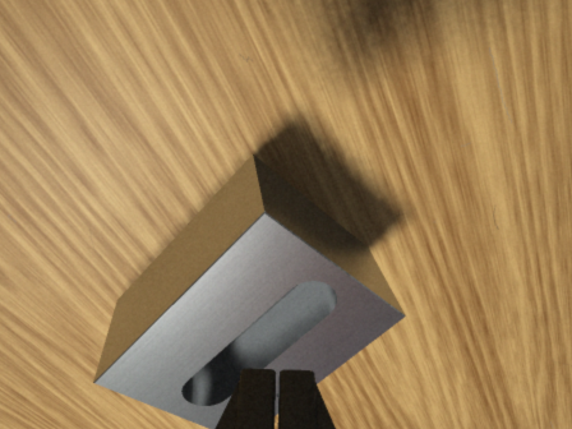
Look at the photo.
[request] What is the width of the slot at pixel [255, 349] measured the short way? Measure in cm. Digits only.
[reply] 2.4
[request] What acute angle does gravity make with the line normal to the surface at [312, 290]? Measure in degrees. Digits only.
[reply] 90
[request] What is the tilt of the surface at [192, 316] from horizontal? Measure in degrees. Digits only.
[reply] 0
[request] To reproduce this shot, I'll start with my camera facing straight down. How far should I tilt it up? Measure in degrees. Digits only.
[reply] 32
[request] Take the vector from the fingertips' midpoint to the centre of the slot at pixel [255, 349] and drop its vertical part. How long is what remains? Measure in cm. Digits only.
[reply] 6.5
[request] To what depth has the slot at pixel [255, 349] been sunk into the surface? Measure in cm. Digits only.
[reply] 3.1
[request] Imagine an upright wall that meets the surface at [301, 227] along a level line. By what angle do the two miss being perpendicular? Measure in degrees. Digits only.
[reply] 90
